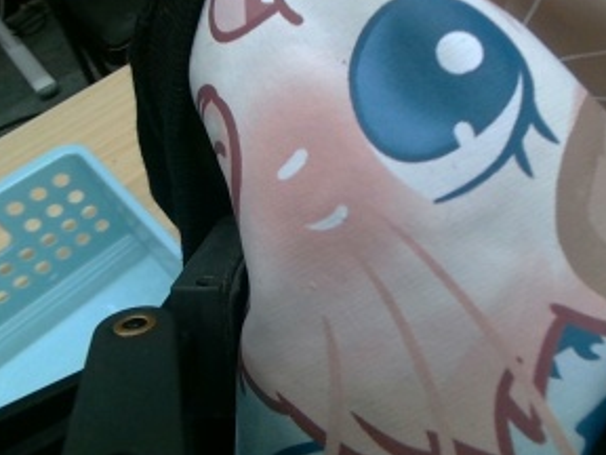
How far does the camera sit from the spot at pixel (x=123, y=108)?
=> 44.7cm
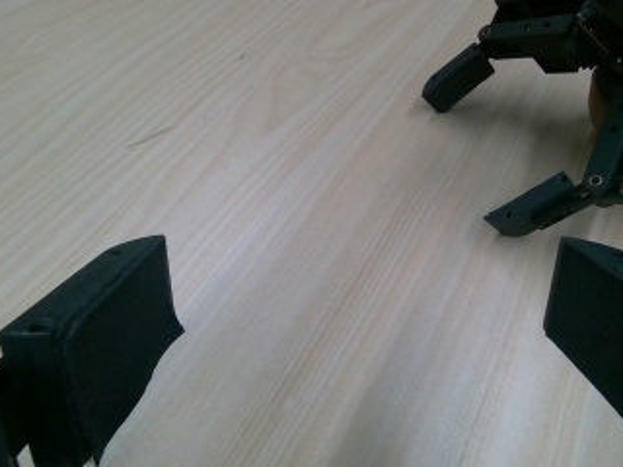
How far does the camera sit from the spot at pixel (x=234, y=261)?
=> 20.6cm
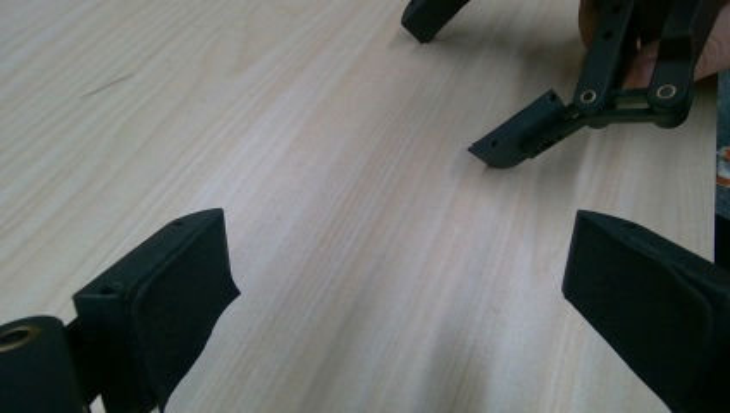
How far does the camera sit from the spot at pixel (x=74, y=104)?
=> 19.4cm
